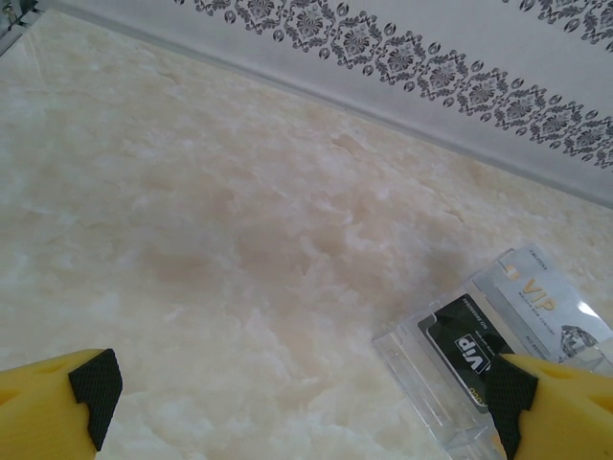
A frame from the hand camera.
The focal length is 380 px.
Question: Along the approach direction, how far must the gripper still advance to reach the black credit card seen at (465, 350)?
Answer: 17.2 centimeters

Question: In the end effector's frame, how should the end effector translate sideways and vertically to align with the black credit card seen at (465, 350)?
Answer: right: 13.7 centimeters, down: 15.5 centimeters

